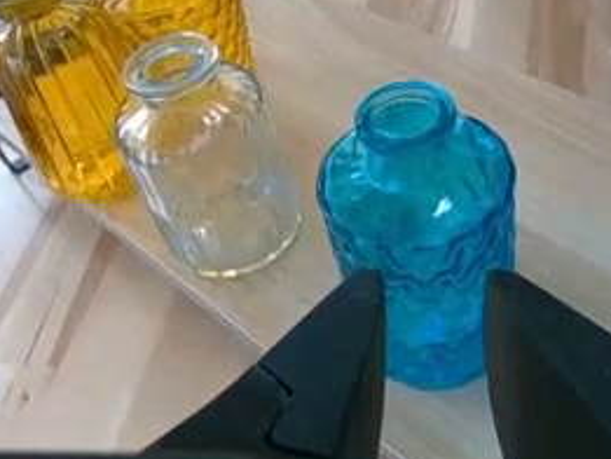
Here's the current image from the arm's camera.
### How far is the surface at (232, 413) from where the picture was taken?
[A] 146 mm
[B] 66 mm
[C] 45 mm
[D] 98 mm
B

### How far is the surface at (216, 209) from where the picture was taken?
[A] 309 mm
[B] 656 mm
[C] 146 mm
A

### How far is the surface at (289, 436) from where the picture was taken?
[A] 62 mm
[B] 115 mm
A

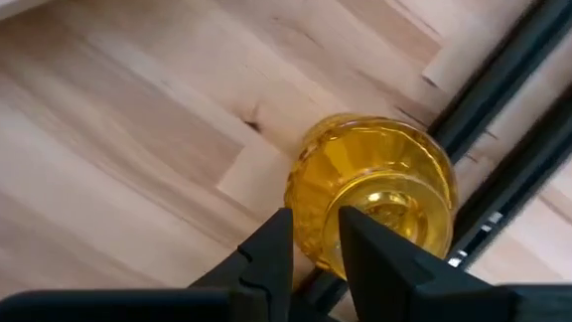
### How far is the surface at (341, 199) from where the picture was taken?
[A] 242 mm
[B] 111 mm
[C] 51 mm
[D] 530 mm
B

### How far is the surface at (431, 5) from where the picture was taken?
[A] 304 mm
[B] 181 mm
B

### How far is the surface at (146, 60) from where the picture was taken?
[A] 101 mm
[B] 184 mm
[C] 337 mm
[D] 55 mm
B

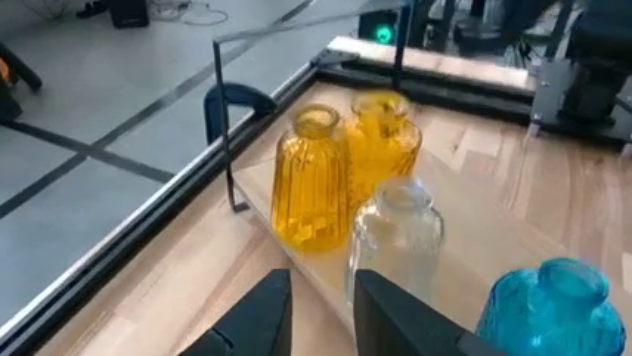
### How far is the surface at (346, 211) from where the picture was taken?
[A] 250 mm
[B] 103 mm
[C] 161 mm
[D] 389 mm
D

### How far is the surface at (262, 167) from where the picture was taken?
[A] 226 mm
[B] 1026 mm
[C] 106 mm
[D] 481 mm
D

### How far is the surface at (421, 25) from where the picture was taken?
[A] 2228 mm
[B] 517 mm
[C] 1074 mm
A

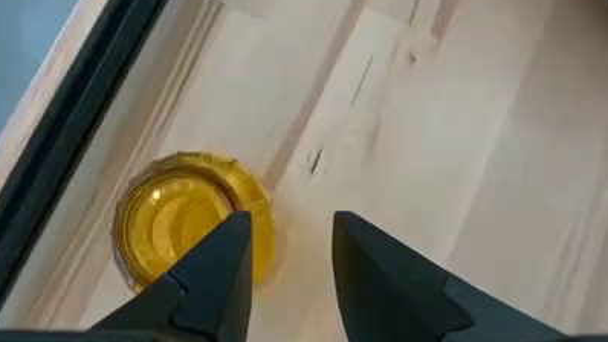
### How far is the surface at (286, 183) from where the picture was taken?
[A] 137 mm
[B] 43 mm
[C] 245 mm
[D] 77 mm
C

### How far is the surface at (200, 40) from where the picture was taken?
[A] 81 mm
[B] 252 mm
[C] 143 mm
B

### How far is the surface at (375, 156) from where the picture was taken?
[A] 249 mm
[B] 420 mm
A

